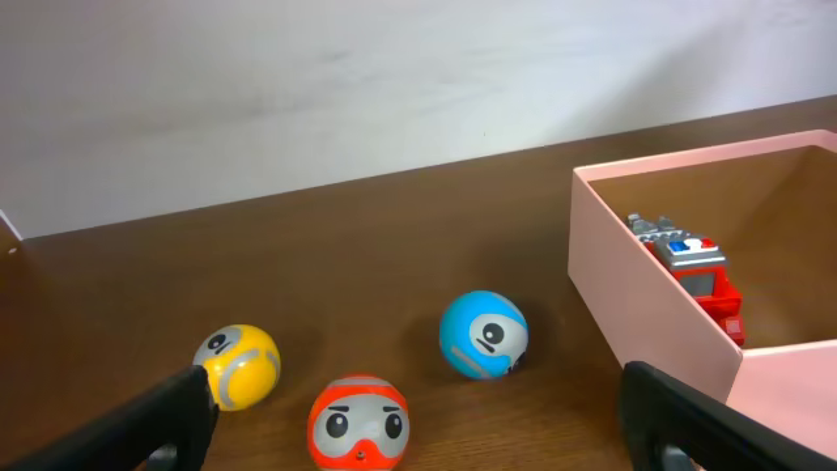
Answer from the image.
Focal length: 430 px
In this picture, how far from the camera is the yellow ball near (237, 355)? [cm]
27.6 centimetres
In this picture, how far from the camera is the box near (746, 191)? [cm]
33.2 centimetres
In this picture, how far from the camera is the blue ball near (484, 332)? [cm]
26.3 centimetres
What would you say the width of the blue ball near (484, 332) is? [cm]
5.6 centimetres
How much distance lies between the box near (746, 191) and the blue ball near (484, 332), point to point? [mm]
248 millimetres
